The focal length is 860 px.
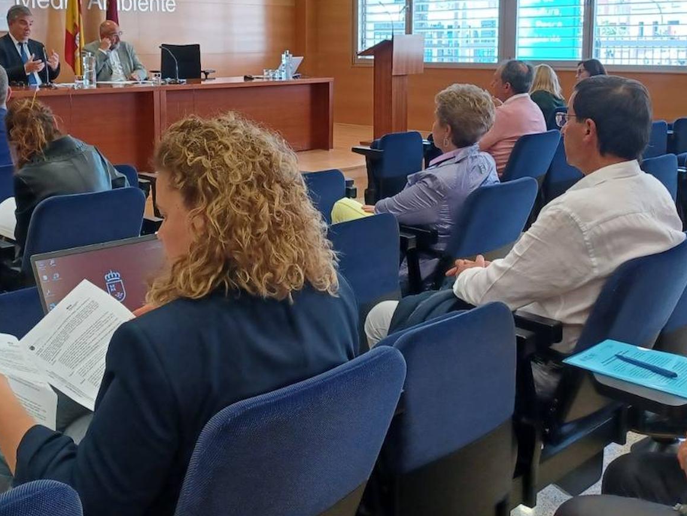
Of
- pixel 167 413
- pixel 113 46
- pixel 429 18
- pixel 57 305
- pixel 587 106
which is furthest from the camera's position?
pixel 429 18

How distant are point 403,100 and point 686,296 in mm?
5877

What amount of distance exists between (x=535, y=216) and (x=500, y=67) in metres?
0.96

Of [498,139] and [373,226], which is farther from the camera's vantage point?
[498,139]

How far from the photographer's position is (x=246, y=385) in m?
1.31

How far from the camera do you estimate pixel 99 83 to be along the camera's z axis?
287 inches

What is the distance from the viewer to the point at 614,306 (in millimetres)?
2123

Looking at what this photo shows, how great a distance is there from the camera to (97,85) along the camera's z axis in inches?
280

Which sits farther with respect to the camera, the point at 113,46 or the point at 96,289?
the point at 113,46

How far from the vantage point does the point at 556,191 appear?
5419 mm

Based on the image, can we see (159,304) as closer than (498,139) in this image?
Yes

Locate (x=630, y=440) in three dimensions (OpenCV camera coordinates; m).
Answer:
(0.97, 0.62, 3.04)

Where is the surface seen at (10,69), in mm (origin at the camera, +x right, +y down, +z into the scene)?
(-2692, -1521, 6764)

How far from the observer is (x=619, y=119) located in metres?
2.45

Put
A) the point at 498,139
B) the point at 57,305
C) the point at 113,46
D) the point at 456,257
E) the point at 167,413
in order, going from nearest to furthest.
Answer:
the point at 167,413 < the point at 57,305 < the point at 456,257 < the point at 498,139 < the point at 113,46

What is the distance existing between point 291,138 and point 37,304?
6614mm

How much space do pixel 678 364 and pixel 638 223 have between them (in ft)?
1.68

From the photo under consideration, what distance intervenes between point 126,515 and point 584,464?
1.47 m

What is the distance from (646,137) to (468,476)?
120 centimetres

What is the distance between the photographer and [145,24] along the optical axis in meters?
9.63

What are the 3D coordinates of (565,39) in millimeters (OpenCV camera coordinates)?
(2435, -2405, 9661)

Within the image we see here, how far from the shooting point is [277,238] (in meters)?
1.40

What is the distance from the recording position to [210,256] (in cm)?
134
